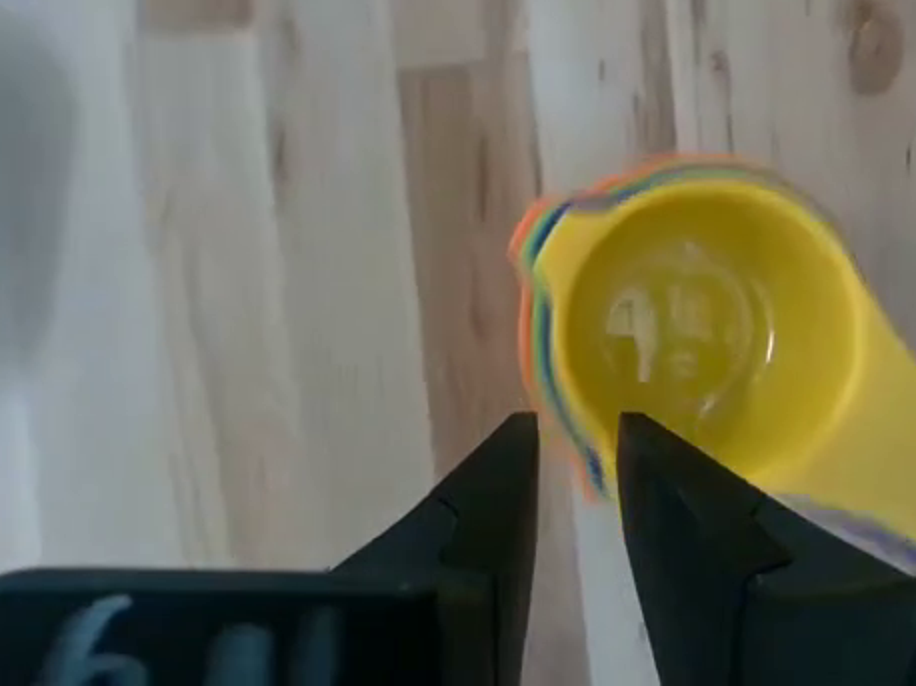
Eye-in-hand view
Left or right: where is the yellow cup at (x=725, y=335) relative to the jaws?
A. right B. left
A
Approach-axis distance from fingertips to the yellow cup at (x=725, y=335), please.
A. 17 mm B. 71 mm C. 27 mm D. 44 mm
B
